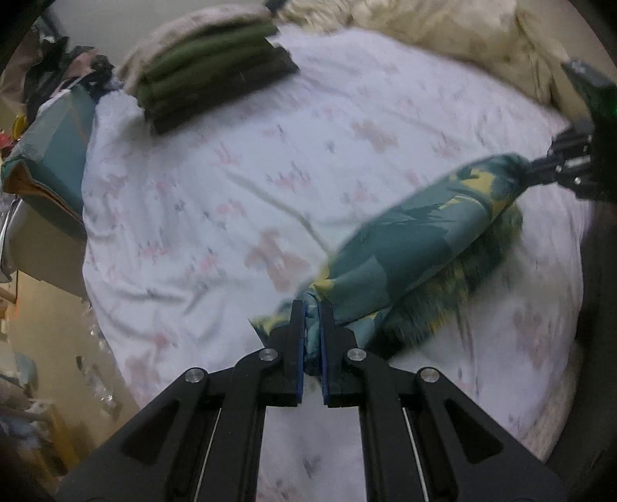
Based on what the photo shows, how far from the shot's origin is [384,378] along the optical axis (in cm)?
6.3

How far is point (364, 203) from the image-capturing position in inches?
10.40

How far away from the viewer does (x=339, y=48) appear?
470 mm

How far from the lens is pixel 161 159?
33.1 cm

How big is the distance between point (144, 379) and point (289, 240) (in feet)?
0.72

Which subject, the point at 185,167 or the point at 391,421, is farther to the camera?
the point at 185,167

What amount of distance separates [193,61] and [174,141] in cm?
15.1

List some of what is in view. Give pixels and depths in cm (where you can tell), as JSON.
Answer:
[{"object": "bed", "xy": [231, 186], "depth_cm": 29.0}, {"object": "pants", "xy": [416, 234]}]

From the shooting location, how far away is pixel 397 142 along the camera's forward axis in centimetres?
30.8

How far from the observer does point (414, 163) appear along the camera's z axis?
0.29 metres

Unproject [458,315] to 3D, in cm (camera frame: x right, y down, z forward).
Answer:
(14.8, 6.7, 19.5)

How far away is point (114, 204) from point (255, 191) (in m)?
0.26

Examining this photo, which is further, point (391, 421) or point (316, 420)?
point (316, 420)

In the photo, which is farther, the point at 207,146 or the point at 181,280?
the point at 207,146

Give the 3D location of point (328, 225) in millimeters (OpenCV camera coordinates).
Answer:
(21, -25, 254)

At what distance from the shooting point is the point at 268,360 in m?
0.07

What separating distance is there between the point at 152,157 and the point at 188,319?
0.30m

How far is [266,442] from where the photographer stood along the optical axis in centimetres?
15.6
